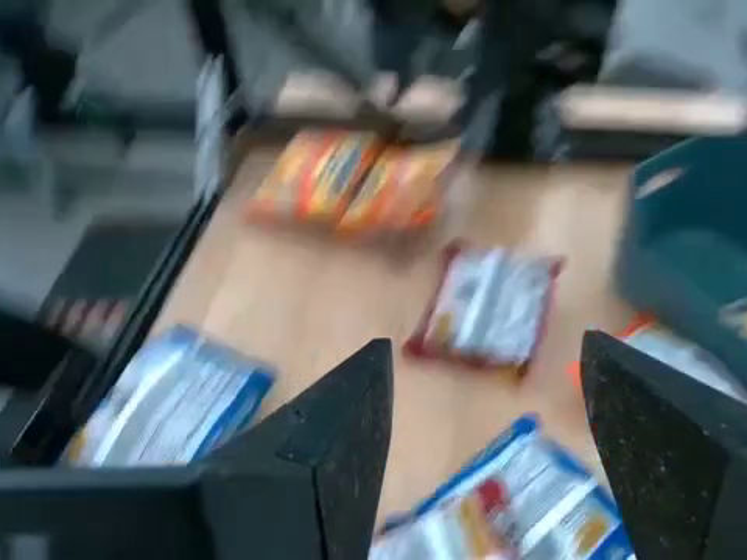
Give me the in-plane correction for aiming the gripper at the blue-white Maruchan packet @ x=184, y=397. Slide 7.7 inches left and 6.2 inches down.
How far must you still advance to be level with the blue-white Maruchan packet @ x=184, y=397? Around 8.6 inches to go.
